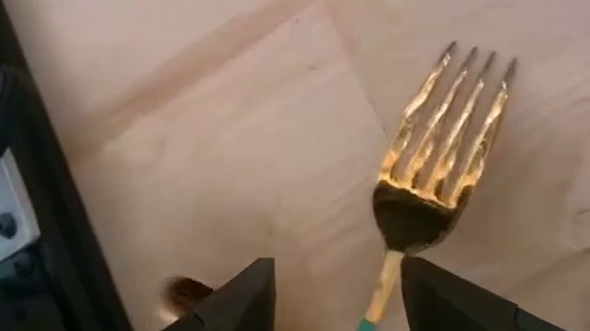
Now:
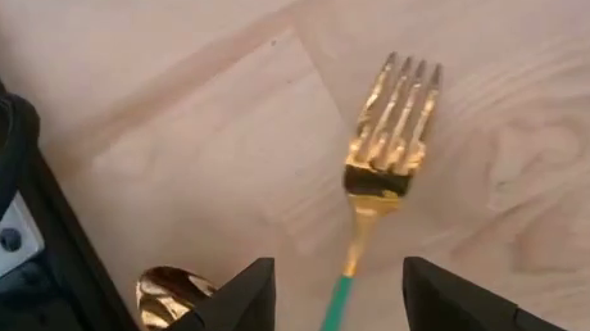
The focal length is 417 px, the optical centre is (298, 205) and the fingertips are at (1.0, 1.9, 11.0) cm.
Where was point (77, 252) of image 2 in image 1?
[75, 244]
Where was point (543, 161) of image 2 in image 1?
out of view
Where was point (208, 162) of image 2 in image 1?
[220, 156]
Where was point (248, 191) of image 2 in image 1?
[260, 194]
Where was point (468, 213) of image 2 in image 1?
[532, 246]
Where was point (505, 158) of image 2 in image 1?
out of view
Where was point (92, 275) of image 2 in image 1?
[89, 272]
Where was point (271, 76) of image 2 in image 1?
[291, 61]
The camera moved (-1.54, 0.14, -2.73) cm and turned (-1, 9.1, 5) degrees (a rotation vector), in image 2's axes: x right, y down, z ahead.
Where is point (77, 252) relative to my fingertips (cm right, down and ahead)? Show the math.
Same point in image 1: (75, 244)
Lens distortion: small
Without the rotation = (75, 244) rotated by (1, -9.1, -5) degrees = (-14, 265)
Parallax in x = -14 - 77 = -91 px
Pixels from centre = -14 - 298 = -312 px
Depth = (focal length * move right - pixels from centre * move ahead) / parallax = (417 * (-1.54) - (-312) * (-2.73)) / (-91) = (-642.18 - 851.76) / (-91) = -1493.94 / (-91) = 16.4 cm
Right of the camera = (x - centre x) * depth / focal length = (77 - 298) * 16.4 / 417 = -8.7 cm
Down from the camera = (y - centre y) * depth / focal length = (252 - 205) * 16.4 / 417 = 1.8 cm
Offset = (right, down, depth) - fingertips = (-8.7, 1.8, 16.4) - (1.0, 1.9, 11.0) = (-9.7, -0.1, 5.4) cm
Between the fingers? no
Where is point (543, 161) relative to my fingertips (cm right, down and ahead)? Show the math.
Same point in image 1: out of view, so can't triangulate
Depth ~ 13.9 cm
Right of the camera = (x - centre x) * depth / focal length = (543 - 298) * 13.9 / 417 = 8.2 cm
Down from the camera = (y - centre y) * depth / focal length = (161 - 205) * 13.9 / 417 = -1.5 cm
Offset = (right, down, depth) - fingertips = (8.2, -1.5, 13.9) - (1.0, 1.9, 11.0) = (7.2, -3.4, 2.9) cm
Between the fingers? no
